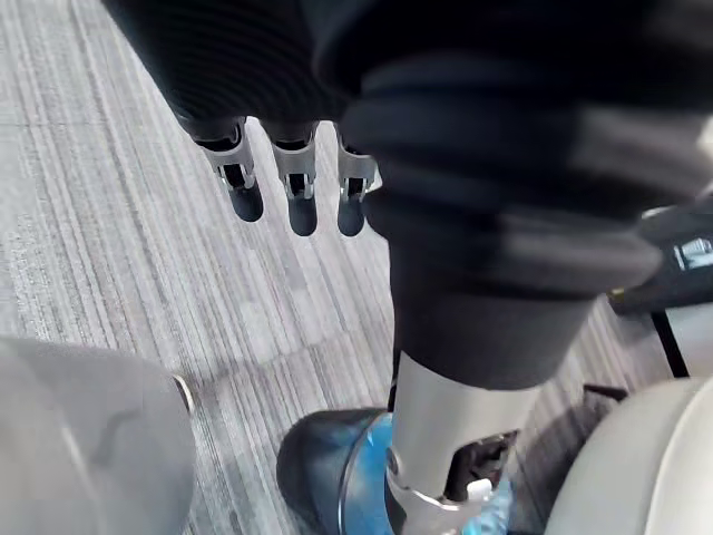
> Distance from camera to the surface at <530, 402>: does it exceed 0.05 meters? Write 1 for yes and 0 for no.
1
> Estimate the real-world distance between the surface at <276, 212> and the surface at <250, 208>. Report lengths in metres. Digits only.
0.460
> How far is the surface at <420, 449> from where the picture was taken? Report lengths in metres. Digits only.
0.082
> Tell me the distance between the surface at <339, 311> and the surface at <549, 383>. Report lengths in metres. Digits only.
0.636
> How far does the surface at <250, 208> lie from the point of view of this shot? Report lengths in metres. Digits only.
0.167
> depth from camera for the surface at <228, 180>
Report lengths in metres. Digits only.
0.149
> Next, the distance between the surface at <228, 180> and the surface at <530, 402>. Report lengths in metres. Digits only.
0.141
